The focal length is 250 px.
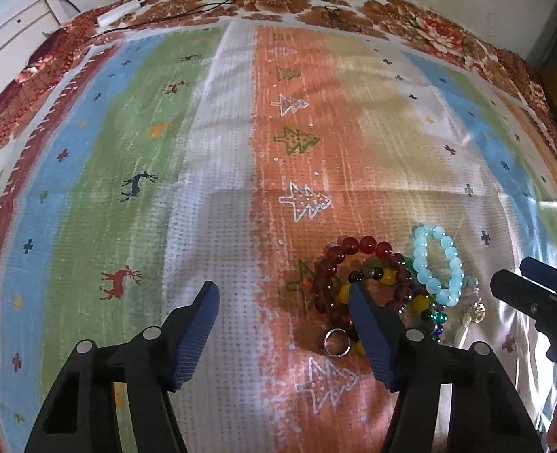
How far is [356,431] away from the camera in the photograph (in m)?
0.12

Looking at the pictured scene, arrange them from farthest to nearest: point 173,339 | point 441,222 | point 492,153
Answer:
point 492,153
point 441,222
point 173,339

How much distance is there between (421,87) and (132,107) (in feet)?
1.42

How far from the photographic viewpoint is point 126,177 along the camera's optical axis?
19.1 centimetres

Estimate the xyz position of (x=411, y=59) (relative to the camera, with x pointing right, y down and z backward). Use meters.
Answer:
(0.279, -0.353, -0.382)

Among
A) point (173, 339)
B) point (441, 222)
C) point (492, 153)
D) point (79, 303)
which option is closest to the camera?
point (173, 339)

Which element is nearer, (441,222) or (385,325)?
(385,325)

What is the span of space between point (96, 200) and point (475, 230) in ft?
1.20

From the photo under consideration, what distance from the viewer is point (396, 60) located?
1.181 ft

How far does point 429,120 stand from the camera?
0.27 m

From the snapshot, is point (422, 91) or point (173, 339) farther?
point (422, 91)

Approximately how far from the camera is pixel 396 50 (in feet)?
1.29

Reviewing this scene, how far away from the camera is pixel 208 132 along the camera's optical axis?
225 millimetres

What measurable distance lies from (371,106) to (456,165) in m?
0.13

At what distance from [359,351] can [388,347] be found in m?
0.09

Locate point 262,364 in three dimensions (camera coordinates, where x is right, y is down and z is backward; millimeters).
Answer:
(-10, 86, -137)

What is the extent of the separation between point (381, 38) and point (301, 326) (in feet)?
2.02

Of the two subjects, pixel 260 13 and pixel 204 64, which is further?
pixel 260 13

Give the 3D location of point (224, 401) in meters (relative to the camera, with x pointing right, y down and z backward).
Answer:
(-0.034, 0.107, -0.123)

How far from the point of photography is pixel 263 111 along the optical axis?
9.68 inches

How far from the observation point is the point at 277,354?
142mm

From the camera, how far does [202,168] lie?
204 millimetres

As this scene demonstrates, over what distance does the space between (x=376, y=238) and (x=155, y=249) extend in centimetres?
17.0
